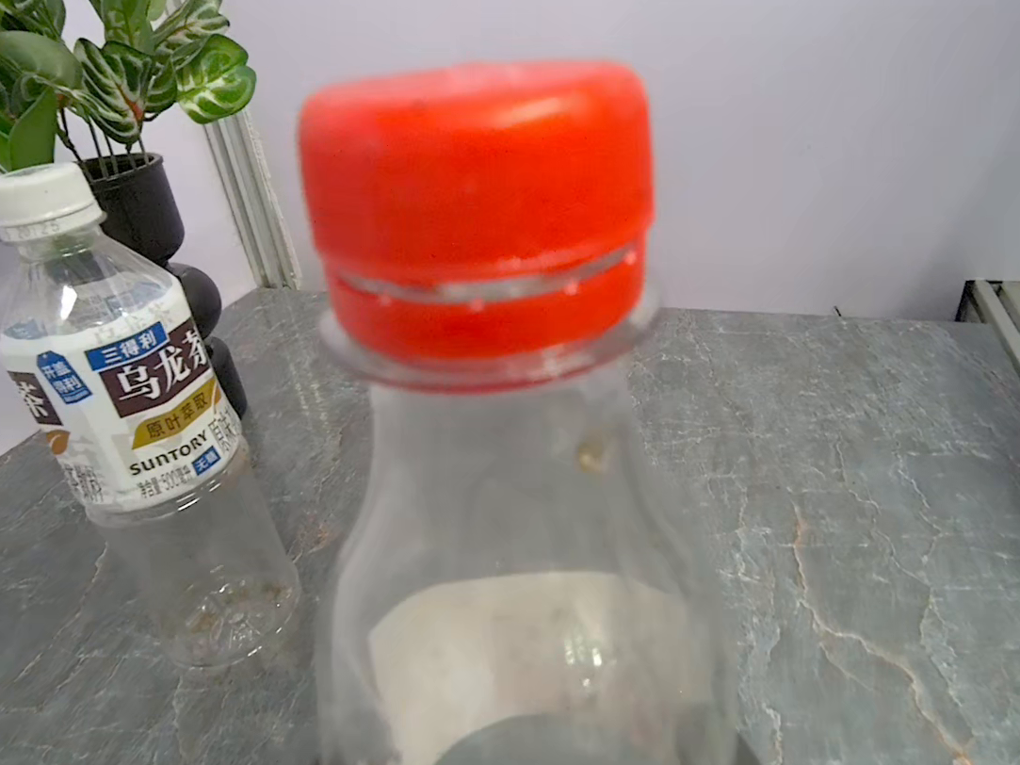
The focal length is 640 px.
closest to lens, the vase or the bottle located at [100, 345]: the bottle
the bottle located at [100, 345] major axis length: 21.5 centimetres
